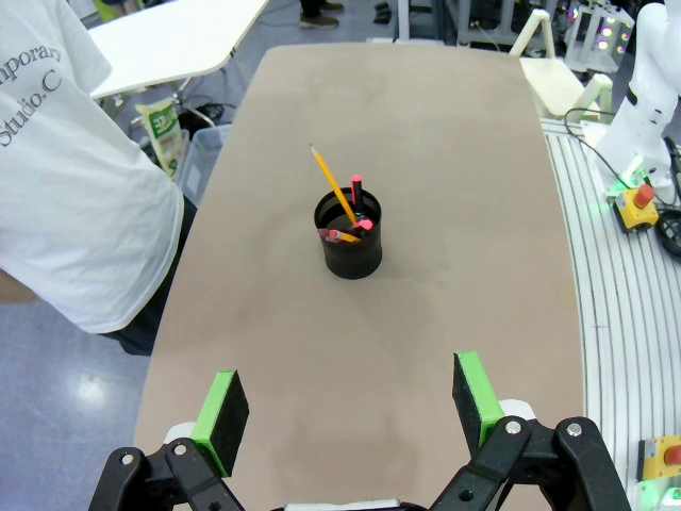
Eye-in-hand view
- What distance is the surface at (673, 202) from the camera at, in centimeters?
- Estimated at 66.6cm.
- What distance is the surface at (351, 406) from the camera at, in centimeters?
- Estimated at 45.4cm.
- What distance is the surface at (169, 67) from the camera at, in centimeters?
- Estimated at 86.4cm.
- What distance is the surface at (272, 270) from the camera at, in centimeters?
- Estimated at 55.1cm.
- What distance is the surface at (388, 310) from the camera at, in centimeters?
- Estimated at 50.8cm.
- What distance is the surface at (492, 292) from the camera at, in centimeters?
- Estimated at 50.4cm.
